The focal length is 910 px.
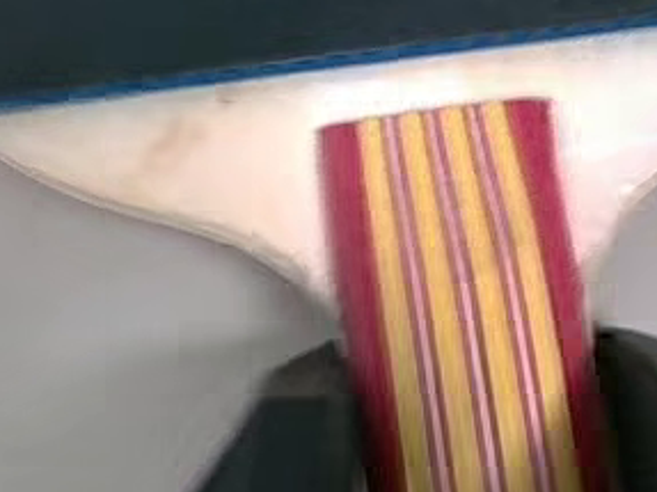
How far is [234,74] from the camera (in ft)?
0.35

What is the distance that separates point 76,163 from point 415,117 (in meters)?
0.04

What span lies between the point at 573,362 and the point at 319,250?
0.098 feet

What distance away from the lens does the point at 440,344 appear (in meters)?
0.09

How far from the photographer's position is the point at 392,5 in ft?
0.35

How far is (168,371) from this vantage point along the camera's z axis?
114mm

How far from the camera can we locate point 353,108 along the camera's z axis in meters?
0.10

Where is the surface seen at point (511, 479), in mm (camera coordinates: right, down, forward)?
(17, 22, 83)

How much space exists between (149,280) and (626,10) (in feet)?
0.22

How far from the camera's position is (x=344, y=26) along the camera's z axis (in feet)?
0.35

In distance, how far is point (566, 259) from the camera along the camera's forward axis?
0.301 feet

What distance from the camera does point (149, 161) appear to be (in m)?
0.10

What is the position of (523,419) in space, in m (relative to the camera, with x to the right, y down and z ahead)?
(0.019, 0.017, 0.085)

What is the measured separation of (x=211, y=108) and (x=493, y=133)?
0.106ft

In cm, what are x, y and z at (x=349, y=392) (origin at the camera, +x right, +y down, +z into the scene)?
(0.2, 1.4, 8.3)

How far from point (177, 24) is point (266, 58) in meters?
0.01

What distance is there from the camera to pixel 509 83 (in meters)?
0.10
